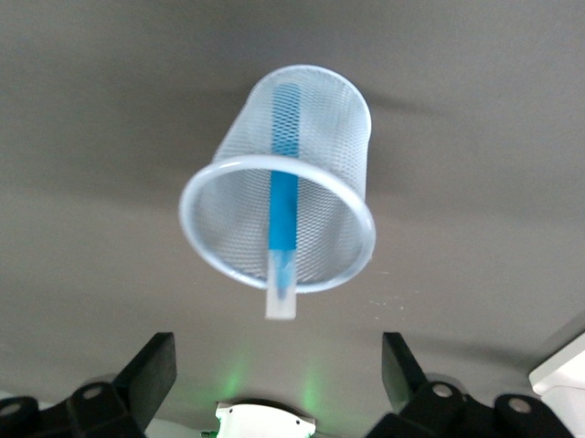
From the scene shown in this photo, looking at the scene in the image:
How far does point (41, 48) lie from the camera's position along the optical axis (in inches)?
8.56

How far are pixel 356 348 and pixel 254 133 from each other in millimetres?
359

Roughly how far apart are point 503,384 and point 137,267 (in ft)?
1.567

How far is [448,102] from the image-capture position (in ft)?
0.678

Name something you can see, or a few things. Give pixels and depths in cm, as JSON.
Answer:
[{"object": "blue marker", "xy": [283, 200], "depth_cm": 17.4}, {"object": "cup", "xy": [315, 119], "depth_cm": 16.2}]

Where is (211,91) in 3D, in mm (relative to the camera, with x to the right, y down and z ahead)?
(-53, -81, 223)

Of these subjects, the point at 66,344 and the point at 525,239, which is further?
the point at 66,344

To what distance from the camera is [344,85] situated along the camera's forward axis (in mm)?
197

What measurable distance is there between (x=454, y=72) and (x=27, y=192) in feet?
1.170

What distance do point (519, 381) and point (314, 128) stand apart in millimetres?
473

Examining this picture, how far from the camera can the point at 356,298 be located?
36.5 cm

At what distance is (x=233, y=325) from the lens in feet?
1.457

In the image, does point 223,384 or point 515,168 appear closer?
point 515,168

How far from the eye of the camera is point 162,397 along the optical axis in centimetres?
13.4

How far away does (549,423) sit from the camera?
0.088 metres

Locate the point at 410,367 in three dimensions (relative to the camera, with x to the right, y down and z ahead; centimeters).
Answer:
(3.9, 5.0, 11.8)

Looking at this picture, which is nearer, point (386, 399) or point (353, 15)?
point (353, 15)

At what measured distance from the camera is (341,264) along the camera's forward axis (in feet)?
0.605
